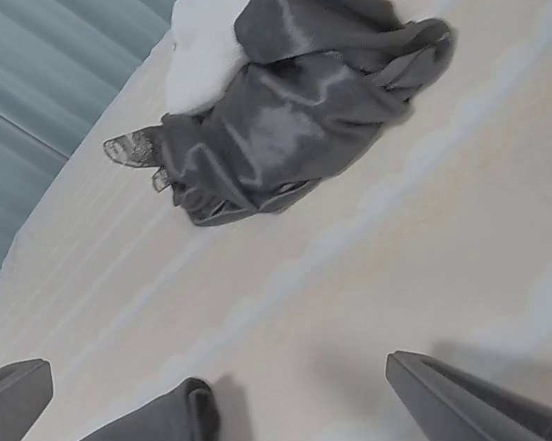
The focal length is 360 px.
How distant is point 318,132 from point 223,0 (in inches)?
4.84

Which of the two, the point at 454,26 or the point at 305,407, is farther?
the point at 454,26

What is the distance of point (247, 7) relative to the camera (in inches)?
6.97

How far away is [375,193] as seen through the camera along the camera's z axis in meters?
0.160

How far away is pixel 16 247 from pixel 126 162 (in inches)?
45.39

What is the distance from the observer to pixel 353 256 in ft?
0.501

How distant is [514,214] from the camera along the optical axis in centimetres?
11.3

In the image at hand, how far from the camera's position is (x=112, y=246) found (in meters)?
0.358

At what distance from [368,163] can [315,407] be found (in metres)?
0.108

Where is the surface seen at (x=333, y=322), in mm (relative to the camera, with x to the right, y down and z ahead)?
(23, 40, 144)

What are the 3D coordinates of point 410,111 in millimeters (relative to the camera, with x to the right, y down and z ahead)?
(66, -51, 168)

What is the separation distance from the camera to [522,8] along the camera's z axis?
0.141 metres

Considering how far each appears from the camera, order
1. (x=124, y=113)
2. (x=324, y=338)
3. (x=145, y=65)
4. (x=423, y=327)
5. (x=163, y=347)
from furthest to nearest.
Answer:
1. (x=145, y=65)
2. (x=124, y=113)
3. (x=163, y=347)
4. (x=324, y=338)
5. (x=423, y=327)

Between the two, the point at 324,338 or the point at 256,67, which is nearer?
the point at 324,338

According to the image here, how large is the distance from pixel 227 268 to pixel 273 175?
60mm

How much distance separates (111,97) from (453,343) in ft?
5.187

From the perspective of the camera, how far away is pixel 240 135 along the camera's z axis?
7.73 inches

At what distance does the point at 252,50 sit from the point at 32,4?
1.457 metres

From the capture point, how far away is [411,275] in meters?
0.131

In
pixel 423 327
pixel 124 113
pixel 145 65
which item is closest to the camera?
pixel 423 327

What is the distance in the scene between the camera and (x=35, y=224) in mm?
994

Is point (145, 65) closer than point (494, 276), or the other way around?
point (494, 276)

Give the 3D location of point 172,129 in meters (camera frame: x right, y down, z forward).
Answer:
(-0.068, -0.060, 0.230)
